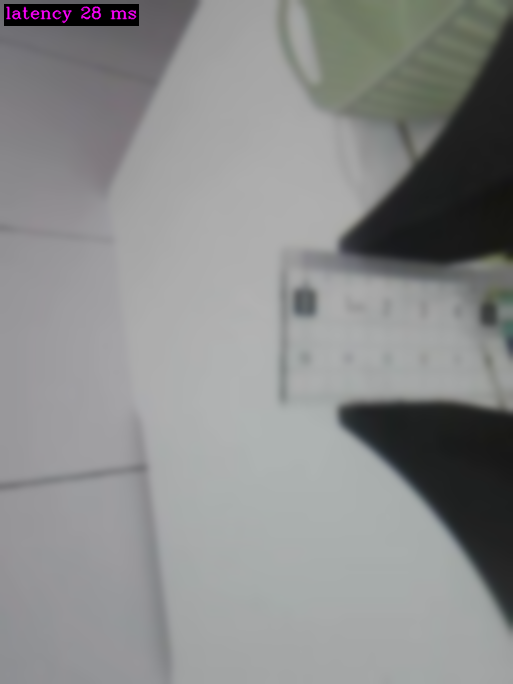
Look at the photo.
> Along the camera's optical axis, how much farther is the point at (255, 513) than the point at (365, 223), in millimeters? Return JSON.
{"value_mm": 438}
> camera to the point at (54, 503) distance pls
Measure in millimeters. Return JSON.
{"value_mm": 733}
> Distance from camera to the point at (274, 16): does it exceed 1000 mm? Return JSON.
{"value": false}
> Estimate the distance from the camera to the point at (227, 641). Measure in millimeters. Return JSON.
{"value_mm": 589}
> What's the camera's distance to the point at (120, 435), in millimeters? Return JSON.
{"value_mm": 815}
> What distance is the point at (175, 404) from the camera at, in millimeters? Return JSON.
{"value_mm": 709}
